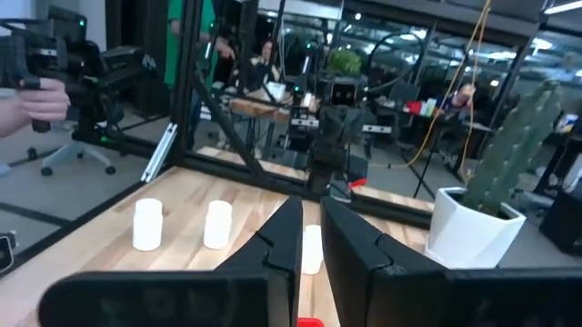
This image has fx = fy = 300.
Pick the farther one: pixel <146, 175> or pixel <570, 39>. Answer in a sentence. Pixel <570, 39> sits farther back.
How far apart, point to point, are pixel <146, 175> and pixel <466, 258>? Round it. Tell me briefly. ~0.7 m
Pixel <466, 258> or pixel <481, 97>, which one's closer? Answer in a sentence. Pixel <466, 258> is in front.
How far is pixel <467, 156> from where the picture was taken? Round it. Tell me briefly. Around 3.6 m.
